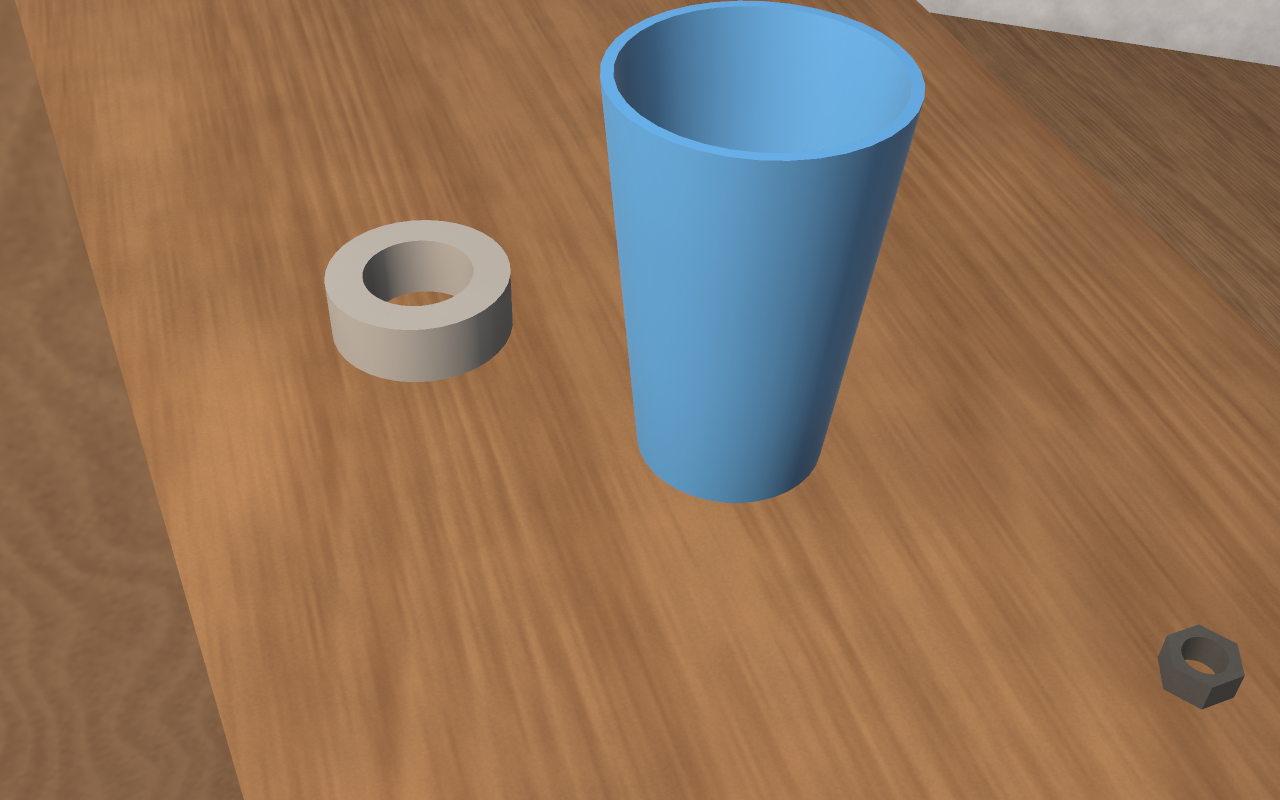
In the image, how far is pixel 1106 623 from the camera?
343 mm

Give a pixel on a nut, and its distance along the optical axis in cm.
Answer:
(1205, 653), 33.3 cm

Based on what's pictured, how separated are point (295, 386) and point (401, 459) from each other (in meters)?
0.044

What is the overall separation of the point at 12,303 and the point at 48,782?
0.309ft

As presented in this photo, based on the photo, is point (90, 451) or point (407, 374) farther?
point (407, 374)

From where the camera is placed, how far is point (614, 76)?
1.041 feet

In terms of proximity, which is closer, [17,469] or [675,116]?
[17,469]

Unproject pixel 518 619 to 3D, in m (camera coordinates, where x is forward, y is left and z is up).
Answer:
(0.340, 0.029, -0.053)

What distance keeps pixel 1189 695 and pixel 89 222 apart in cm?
35.5

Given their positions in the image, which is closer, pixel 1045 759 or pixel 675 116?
pixel 1045 759

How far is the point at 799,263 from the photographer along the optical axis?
0.311m

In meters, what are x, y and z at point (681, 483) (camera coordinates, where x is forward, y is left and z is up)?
(0.371, -0.011, -0.022)

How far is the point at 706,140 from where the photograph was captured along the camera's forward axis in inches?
14.16

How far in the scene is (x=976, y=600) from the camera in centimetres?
34.8

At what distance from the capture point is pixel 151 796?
0.247 metres

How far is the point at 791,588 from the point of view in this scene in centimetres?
34.9

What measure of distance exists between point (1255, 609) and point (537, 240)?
23.8cm

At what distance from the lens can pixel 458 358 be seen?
40.2cm
